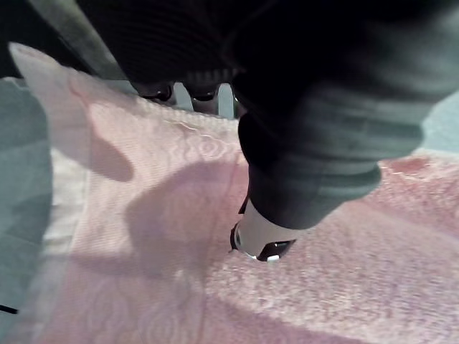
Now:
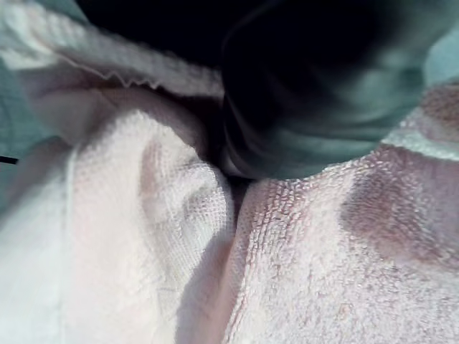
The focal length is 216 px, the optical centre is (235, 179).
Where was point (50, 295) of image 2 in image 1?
out of view
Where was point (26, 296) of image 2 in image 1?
out of view
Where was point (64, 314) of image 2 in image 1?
out of view
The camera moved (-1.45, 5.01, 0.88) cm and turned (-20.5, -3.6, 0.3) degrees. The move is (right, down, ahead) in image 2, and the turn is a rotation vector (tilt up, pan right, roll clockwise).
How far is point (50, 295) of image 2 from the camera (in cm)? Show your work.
Same point in image 1: out of view, so can't triangulate
Depth: about 8.6 cm
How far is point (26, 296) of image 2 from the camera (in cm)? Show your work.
Same point in image 1: out of view, so can't triangulate
Depth: about 8.3 cm
